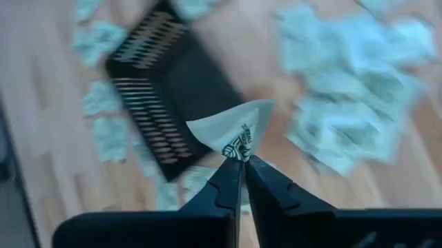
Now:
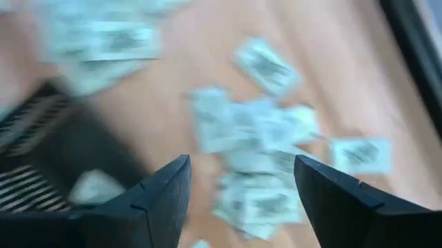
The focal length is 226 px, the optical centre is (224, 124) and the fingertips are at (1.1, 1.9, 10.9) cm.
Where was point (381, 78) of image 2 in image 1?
out of view
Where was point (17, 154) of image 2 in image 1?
[140, 68]
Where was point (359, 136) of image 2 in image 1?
out of view
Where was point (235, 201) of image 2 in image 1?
[312, 125]
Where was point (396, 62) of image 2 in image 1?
out of view
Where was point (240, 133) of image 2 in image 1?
[326, 52]
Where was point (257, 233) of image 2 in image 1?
[332, 165]
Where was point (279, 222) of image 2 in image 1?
[361, 157]
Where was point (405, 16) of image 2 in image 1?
out of view
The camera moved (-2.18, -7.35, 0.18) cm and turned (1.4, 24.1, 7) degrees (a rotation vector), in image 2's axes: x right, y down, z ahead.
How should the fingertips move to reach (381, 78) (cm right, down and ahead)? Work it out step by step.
Same point in image 1: out of view, so can't triangulate
Depth ≈ 22.6 cm
Right of the camera ≈ 15.9 cm
Down from the camera ≈ -4.7 cm
Offset = (right, down, depth) - fingertips = (15.9, -4.7, 22.6) - (1.1, 1.9, 10.9) = (14.8, -6.6, 11.7) cm
Would closing now pinch that exact spot? no
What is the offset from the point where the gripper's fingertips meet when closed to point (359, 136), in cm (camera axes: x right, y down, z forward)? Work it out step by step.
Same point in image 1: out of view, so can't triangulate
Depth ≈ 22.8 cm
Right of the camera ≈ 13.8 cm
Down from the camera ≈ 1.2 cm
Offset = (right, down, depth) - fingertips = (13.8, 1.2, 22.8) - (1.1, 1.9, 10.9) = (12.7, -0.7, 11.9) cm
Would closing now pinch that exact spot? no
